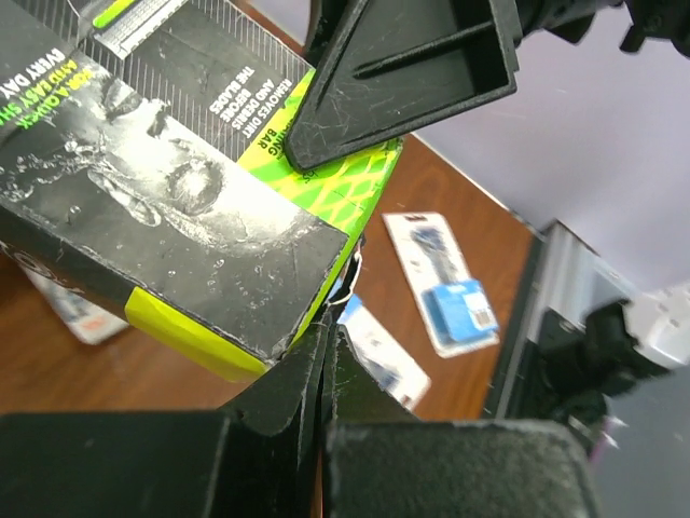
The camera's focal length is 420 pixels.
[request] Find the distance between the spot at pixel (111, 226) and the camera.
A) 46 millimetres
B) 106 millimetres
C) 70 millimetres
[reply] B
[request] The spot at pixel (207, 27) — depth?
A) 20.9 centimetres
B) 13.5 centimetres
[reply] B
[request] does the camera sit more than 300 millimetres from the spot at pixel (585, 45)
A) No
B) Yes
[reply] B
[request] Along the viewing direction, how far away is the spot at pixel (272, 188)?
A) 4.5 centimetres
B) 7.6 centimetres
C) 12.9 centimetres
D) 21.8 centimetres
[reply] C
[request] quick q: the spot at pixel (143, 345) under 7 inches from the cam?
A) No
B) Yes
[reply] A
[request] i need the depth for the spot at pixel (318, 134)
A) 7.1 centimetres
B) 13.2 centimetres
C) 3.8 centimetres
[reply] B
